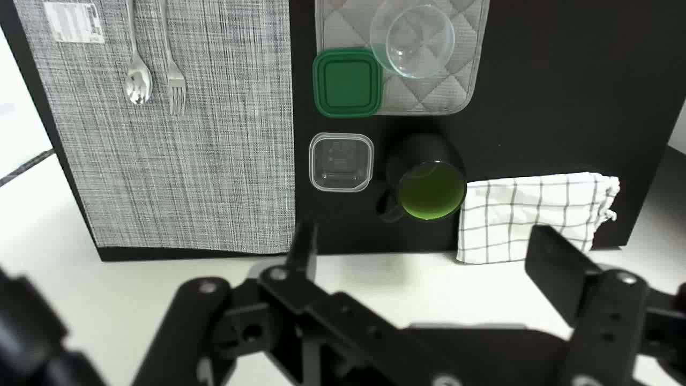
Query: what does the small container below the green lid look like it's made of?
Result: It looks like clear plastic.
Query: The spot seen at column 341, row 163 is how far from the camera (cm)?
Result: 57.2 cm
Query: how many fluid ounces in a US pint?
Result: 16 US fl oz
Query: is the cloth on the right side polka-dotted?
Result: no, it has a grid check pattern
Query: What depth would a depth sensor at the camera report for the green lid seen at column 347, row 83 (cm)?
Result: 51.3 cm
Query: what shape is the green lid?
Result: square with rounded corners
